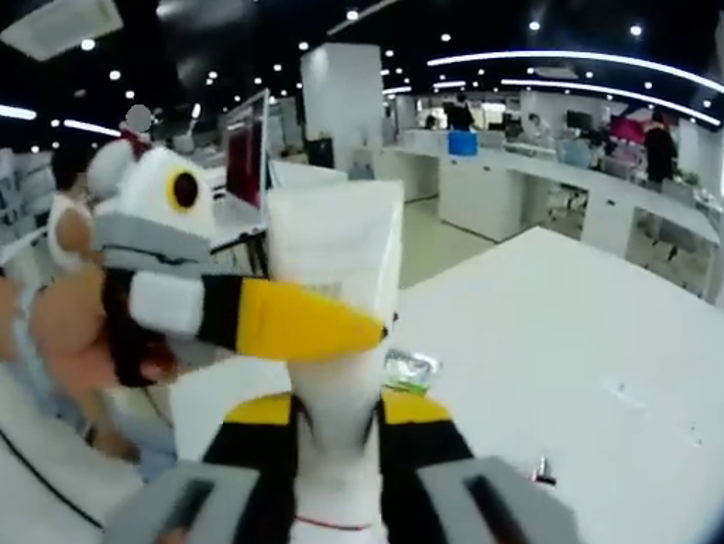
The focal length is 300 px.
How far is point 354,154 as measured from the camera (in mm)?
4244

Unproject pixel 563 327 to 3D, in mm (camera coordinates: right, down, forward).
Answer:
(399, 110, 477)

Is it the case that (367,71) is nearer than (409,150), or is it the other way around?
(409,150)

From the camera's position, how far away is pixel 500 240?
8.459 ft

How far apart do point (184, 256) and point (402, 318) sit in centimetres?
44.8

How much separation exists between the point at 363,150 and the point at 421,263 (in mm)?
2457

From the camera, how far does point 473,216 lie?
272.6cm

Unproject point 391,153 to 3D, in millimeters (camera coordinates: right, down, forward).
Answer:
(387, -1470, 3468)

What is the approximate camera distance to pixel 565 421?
302mm

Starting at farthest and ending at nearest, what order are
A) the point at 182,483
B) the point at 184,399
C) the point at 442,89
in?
the point at 442,89 > the point at 184,399 > the point at 182,483

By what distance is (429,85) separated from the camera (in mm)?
5044

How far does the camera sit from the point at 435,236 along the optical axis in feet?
9.199

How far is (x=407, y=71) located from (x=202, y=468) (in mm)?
6321

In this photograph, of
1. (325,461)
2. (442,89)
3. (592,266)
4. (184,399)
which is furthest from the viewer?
(442,89)

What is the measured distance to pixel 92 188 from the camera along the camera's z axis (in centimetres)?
11.5

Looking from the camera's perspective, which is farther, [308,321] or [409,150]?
[409,150]

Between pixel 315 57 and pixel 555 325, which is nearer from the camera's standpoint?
pixel 555 325

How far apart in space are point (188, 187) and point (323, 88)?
471.6 cm

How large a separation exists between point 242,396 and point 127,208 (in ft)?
1.189

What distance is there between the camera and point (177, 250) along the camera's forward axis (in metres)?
0.152

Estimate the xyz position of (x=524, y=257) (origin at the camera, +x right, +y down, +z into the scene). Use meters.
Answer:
(0.458, -0.036, 0.744)

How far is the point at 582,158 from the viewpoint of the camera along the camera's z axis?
8.075 ft

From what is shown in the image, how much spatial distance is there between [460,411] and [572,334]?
0.963ft
